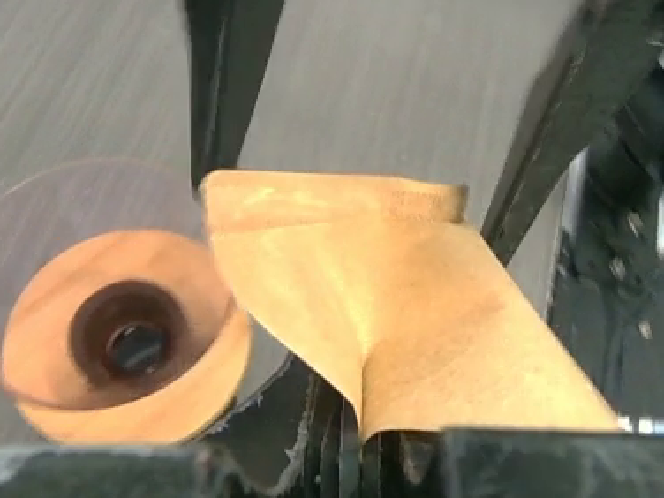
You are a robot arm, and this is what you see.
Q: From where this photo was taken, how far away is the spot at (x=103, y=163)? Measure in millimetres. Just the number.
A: 317
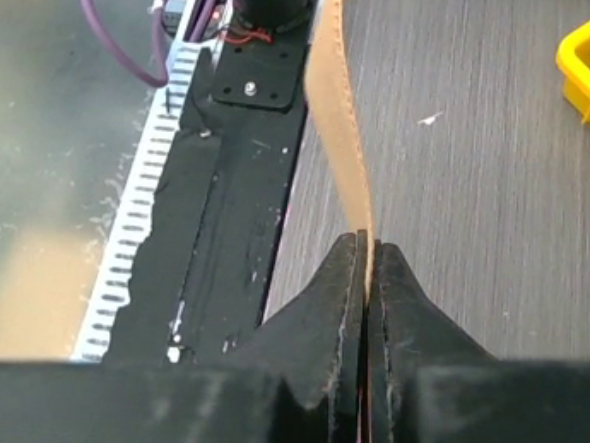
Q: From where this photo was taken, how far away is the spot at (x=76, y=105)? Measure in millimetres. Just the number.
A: 581
